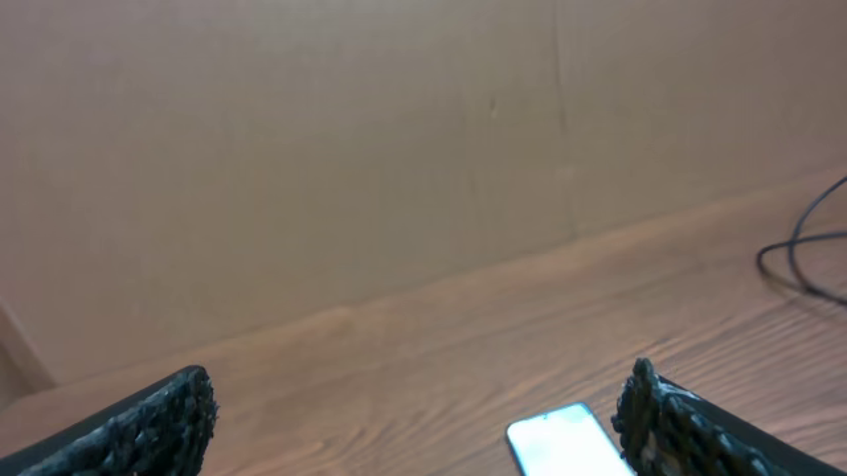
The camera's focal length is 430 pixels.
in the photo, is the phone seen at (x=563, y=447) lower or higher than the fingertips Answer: lower
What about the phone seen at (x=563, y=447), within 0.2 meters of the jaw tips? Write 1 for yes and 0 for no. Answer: 0
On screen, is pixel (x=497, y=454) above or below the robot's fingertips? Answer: below
